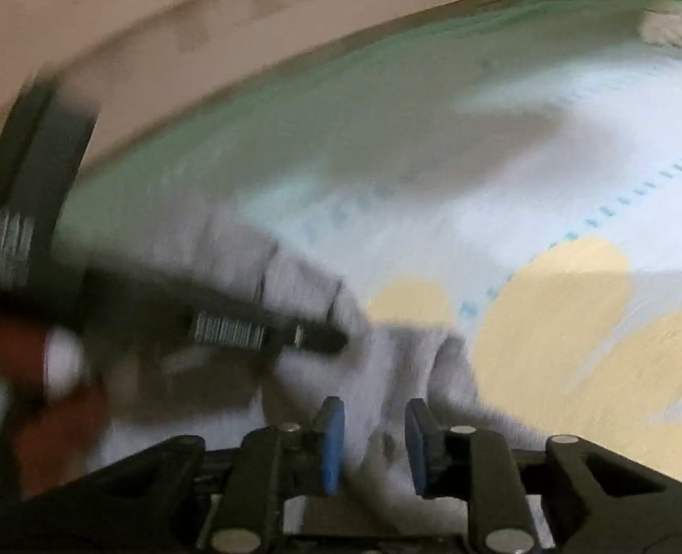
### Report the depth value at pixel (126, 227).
49.9 cm

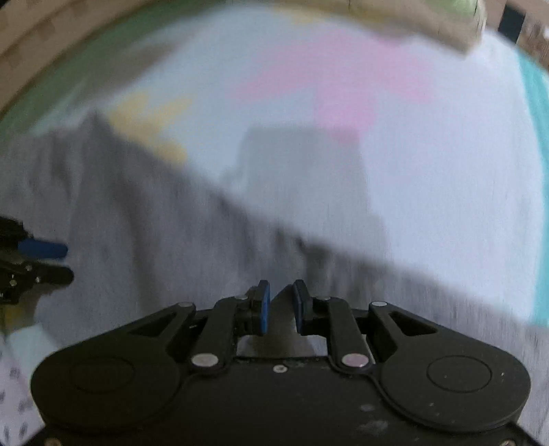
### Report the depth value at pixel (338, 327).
7.2 cm

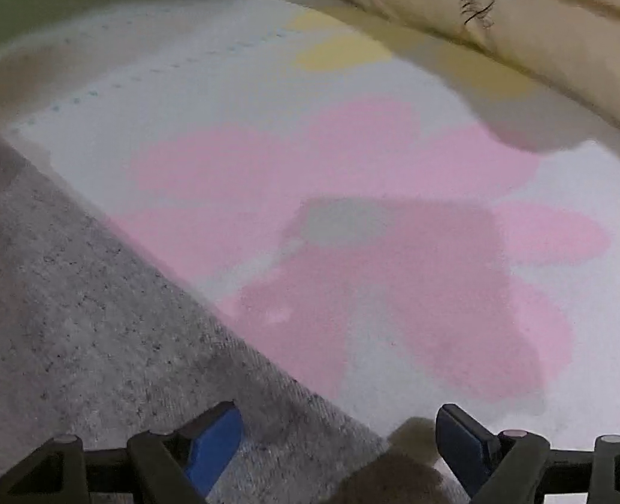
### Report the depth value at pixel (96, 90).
29.4 cm

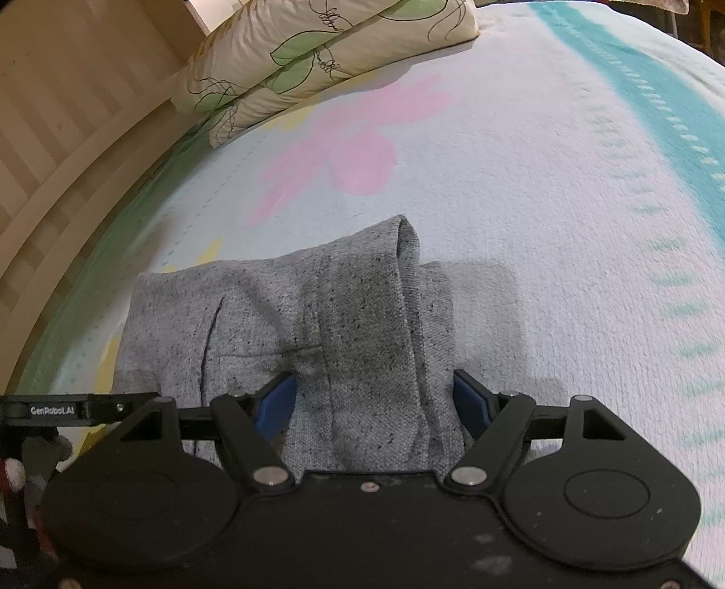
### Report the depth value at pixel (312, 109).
50.1 cm

